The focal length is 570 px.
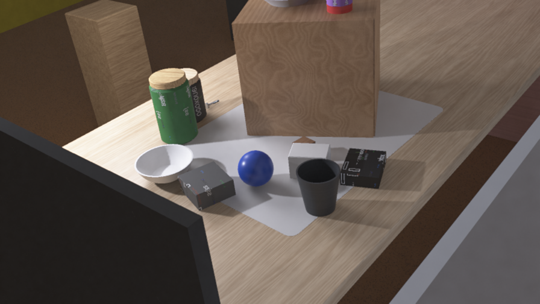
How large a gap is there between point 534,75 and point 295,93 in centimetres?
63.4

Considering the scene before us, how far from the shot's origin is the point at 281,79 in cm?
116.5

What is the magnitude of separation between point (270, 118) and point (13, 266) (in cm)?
58.1

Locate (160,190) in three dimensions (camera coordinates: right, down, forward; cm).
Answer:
(-21.6, 7.5, 111.3)

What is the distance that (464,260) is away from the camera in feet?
2.05

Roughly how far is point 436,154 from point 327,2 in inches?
14.52

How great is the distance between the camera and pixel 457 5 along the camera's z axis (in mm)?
1820

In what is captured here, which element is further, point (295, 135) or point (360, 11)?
point (295, 135)

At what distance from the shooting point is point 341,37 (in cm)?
109.0

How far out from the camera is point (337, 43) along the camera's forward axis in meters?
1.10

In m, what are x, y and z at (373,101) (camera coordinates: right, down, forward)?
(0.213, -0.104, 1.157)

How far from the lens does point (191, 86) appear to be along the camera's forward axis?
50.32 inches

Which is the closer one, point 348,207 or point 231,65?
point 348,207

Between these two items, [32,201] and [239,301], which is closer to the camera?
[32,201]

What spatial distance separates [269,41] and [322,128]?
219 millimetres

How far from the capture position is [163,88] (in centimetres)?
117.5

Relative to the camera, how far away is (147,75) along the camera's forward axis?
255.8cm
